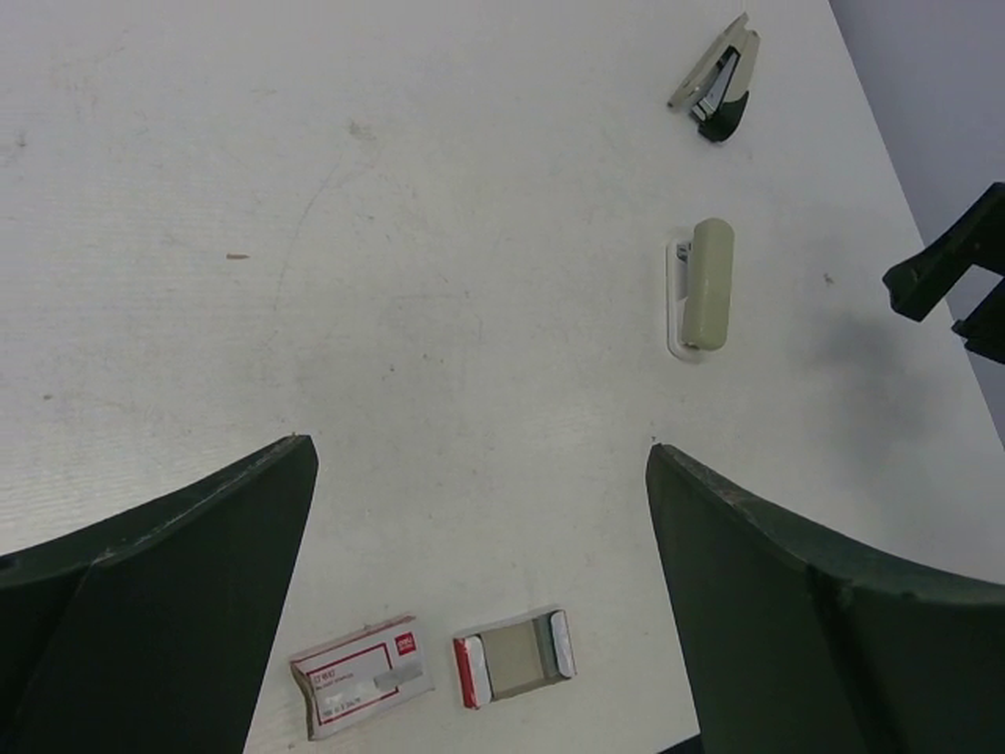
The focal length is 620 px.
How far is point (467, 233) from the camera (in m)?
0.437
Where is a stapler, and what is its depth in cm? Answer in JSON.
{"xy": [713, 90], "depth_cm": 55.9}
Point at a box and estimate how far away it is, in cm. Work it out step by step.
Position in the image: (368, 671)
Edge pixels: (304, 698), (422, 654)
Span in pixels = √((422 - 304)² + (698 - 654)²) = 126 px
True span ≈ 6.3 cm
Depth = focal length × true span / span in pixels = 620 × 6.3 / 126 = 31.0 cm
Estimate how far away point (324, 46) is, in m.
0.432
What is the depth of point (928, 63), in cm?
68.8
